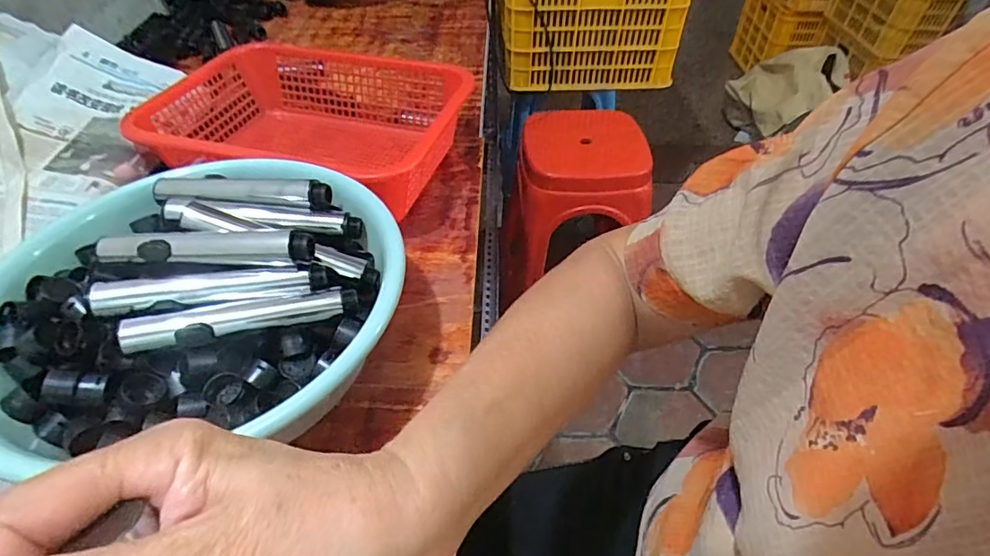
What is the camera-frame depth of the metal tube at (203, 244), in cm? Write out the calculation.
Edge pixels: (94, 246), (314, 245)
Actual span across the line of sight ≈ 16.1 cm
Span in pixels = √((314 - 94)² + (246 - 245)²) = 220 px
Focal length ≈ 520 px
Depth = focal length × actual span / span in pixels = 520 × 16.1 / 220 = 38.1 cm
